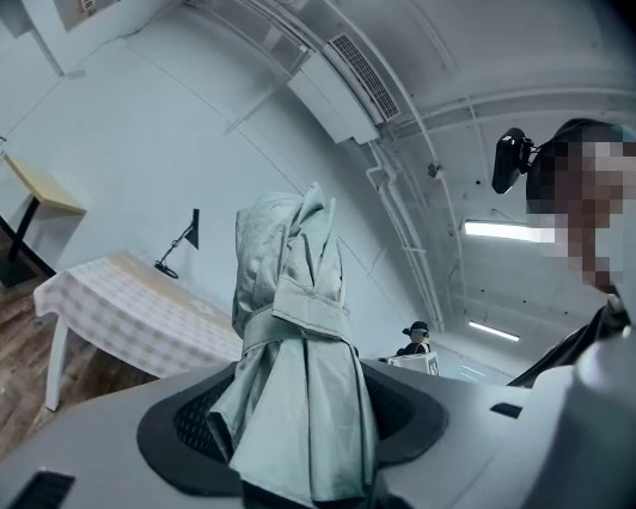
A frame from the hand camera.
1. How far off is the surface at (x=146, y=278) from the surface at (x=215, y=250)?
Best guess: 0.80 meters.
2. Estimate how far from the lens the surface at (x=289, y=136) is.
The surface at (x=289, y=136) sits about 1.83 meters away.
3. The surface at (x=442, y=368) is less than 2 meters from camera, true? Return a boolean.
False
